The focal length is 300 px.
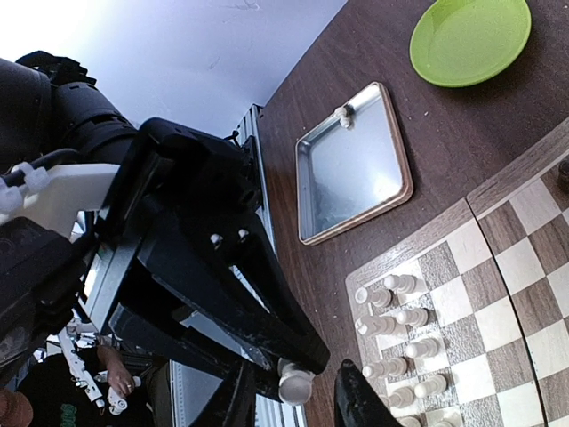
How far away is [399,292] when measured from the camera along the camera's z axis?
9.23 inches

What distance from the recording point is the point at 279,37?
587mm

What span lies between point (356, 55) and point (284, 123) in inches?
7.47

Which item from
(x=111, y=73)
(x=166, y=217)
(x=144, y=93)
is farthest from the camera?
(x=144, y=93)

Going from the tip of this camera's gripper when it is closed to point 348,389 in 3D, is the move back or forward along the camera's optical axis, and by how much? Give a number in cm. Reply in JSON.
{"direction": "back", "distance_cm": 2.1}

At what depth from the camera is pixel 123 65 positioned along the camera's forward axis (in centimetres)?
57.4

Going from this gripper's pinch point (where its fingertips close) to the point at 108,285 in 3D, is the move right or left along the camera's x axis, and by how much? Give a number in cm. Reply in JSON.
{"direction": "left", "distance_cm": 7.1}

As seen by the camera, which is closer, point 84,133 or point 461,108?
point 84,133

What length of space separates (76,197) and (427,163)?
11.23 inches

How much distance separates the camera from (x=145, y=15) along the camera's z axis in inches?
19.36

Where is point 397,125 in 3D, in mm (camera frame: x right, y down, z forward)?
(122, -95, 315)

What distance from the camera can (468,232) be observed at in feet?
0.653

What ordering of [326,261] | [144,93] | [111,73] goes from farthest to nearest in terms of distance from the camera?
1. [144,93]
2. [111,73]
3. [326,261]

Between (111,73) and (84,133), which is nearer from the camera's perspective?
(84,133)

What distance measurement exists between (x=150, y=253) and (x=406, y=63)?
14.27 inches

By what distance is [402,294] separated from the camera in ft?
0.768

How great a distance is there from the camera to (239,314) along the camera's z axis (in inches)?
3.73

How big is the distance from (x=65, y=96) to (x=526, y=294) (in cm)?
30.7

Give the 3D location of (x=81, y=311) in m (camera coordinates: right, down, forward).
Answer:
(-0.093, 0.045, 0.108)

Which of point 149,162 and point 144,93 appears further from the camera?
point 144,93

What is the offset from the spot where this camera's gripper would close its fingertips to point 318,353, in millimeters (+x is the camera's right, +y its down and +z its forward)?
(10, 0, 15)

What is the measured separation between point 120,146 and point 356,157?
0.952ft

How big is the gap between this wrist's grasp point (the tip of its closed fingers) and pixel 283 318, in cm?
2.9

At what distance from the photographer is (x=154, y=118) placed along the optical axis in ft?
0.311

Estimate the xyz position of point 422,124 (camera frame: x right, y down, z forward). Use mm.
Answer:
(141, -92, 290)

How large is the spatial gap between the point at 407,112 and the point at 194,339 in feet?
1.025

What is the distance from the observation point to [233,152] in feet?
0.420
